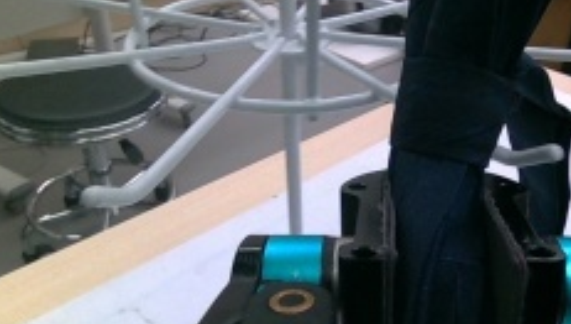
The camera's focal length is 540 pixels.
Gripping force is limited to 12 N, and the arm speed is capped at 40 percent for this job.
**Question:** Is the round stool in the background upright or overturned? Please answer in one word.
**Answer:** Upright

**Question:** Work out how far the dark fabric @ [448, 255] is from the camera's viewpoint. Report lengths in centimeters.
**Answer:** The dark fabric @ [448, 255] has a depth from the camera of 8.9 centimeters.

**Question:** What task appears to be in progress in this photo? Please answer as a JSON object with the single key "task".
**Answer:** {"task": "handling dark fabric beside a white rack"}

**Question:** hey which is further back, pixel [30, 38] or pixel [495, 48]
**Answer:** Of pixel [30, 38] and pixel [495, 48], the more remote from the camera is pixel [30, 38].

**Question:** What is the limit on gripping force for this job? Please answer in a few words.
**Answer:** 12 N

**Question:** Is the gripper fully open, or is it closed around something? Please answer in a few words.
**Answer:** Closed around something

